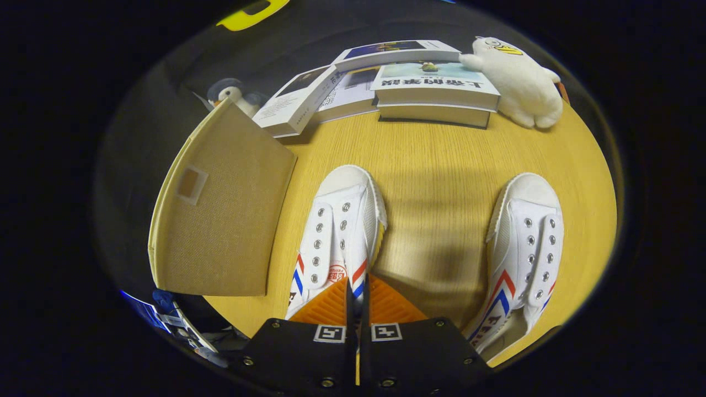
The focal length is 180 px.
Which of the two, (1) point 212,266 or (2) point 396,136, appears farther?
(2) point 396,136

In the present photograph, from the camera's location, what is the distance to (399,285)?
16.4 centimetres

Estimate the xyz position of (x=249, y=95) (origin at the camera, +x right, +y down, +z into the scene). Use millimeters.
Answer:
(-271, -311, 299)

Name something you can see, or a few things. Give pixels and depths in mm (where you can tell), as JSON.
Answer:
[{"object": "white plush toy", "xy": [518, 77]}, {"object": "beige fabric storage box", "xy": [220, 220], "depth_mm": 157}, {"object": "small penguin toy", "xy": [229, 91]}, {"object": "wooden table", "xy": [436, 160], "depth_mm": 204}]

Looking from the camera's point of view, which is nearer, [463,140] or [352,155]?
[463,140]

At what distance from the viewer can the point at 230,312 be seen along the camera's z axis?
0.713 feet

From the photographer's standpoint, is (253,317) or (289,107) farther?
(289,107)

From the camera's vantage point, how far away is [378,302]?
0.097 metres

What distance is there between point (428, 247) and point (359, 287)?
0.089 metres

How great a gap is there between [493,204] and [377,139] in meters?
0.185

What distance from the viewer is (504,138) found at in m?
0.177

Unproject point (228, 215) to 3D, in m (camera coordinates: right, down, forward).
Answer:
(-0.150, 0.013, 0.168)

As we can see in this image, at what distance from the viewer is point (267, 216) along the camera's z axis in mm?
230

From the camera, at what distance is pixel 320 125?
1.005ft

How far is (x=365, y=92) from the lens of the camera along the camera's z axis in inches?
9.93

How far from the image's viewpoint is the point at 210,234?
14.2 centimetres

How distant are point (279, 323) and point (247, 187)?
189 millimetres

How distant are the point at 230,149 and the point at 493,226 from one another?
0.961 ft
